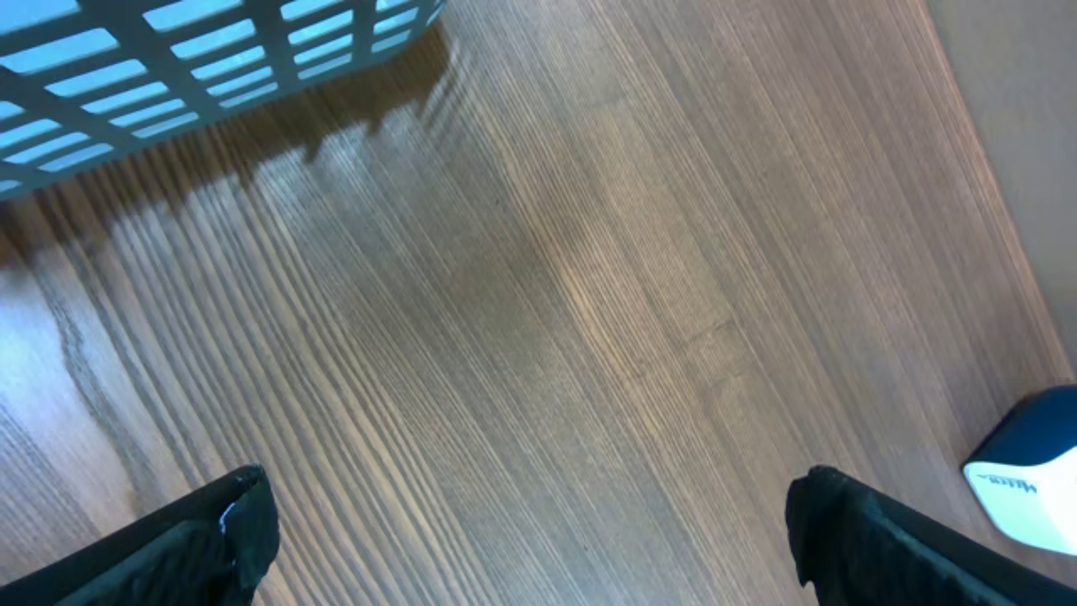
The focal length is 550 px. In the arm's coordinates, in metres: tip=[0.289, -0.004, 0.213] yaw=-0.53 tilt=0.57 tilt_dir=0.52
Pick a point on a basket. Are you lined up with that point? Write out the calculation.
Basket: pixel (125, 69)
Where the gripper would land: (415, 375)
Offset right in the image ≈ -0.105 m
Offset up in the image ≈ 0.111 m
Image right, in the arm's axes = (cos(yaw), sin(yaw)) = (cos(-0.53), sin(-0.53)) = (0.863, -0.506)
Image up, in the arm's axes = (-sin(yaw), cos(yaw)) = (0.506, 0.863)
Move = offset right * image right + offset up * image up = -0.105 * (0.863, -0.506) + 0.111 * (0.506, 0.863) = (-0.034, 0.149) m
Target = tip + move = (0.289, -0.004) + (-0.034, 0.149) = (0.255, 0.145) m
Distance to move = sqrt((-0.034)^2 + 0.149^2) = 0.153 m
Lined up (within 0.02 m)? 0.153 >= 0.02, so no
